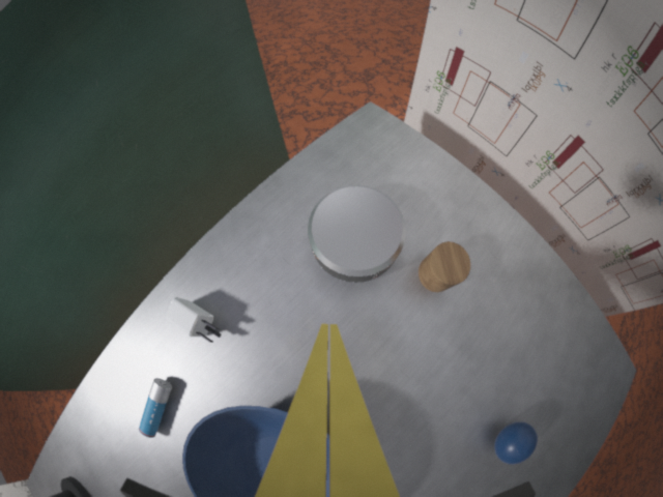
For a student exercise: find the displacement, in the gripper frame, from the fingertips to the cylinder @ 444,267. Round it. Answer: right: 4 inches / up: 1 inch / forward: 3 inches
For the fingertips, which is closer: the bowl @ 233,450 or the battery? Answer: the bowl
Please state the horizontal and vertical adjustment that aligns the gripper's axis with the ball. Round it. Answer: right: 6 inches / down: 5 inches
